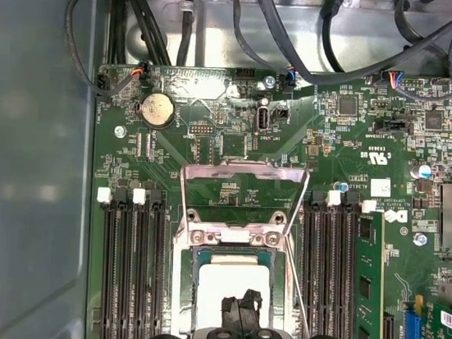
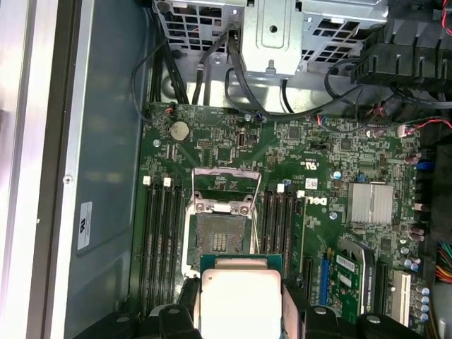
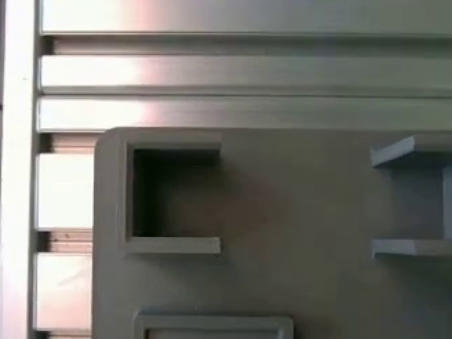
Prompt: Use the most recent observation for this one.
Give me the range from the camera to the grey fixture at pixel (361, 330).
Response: ~20.9 centimetres

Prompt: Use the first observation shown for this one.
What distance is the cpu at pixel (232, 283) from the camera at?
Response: ~19.5 centimetres

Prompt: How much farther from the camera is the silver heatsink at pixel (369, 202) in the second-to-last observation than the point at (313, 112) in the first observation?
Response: 8.1 centimetres

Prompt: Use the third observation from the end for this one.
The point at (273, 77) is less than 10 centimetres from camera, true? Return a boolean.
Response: false

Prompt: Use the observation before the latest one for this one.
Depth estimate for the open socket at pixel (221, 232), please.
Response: ~29.4 centimetres

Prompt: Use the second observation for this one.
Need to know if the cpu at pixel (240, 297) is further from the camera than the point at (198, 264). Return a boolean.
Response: false

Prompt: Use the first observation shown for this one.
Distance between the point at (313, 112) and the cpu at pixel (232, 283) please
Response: ~12.0 centimetres

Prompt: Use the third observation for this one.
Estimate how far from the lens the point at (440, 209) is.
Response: ~21.5 centimetres

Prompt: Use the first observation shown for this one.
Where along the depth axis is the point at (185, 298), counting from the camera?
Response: ~20.0 centimetres

